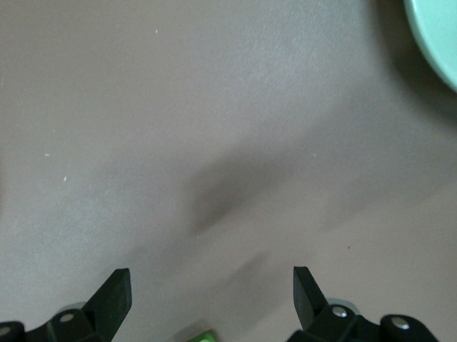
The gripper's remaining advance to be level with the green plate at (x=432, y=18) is 16 mm.
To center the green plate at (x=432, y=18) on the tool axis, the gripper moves 131 mm to the right and 151 mm up.
